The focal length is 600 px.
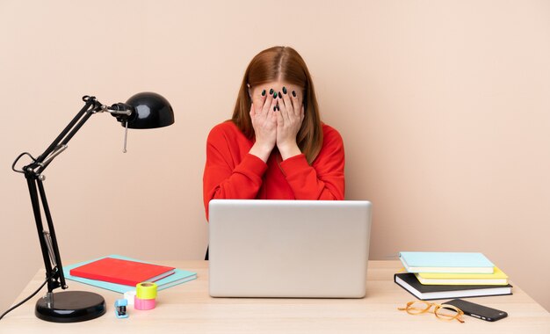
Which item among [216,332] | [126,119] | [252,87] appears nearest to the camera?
[216,332]

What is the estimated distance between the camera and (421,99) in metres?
2.36

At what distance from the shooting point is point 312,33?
2318 mm

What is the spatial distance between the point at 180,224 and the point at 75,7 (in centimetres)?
92

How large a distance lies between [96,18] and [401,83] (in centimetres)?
120

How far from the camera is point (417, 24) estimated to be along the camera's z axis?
7.64ft

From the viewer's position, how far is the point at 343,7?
2.31 meters

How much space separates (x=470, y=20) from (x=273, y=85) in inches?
34.5

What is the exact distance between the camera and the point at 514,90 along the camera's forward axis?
7.75 ft

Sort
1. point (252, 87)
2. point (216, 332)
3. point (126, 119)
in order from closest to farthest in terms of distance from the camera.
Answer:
point (216, 332) < point (126, 119) < point (252, 87)

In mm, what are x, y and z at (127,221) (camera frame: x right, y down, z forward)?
(-579, 213, 2363)

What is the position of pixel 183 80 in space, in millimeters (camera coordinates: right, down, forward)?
(-352, -332, 2301)

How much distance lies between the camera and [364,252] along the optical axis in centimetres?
133

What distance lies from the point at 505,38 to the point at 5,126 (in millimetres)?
1949

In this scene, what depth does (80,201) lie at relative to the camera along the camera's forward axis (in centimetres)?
233

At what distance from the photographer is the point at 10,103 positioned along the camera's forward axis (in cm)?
227

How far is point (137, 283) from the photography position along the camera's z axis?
143 centimetres

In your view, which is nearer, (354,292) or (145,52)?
(354,292)

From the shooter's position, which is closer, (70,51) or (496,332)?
(496,332)

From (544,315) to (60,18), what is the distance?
1894 mm

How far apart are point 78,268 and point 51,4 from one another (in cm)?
117

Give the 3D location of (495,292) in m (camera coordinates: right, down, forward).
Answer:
(0.53, 0.30, 1.44)

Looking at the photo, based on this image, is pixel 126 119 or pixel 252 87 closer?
pixel 126 119
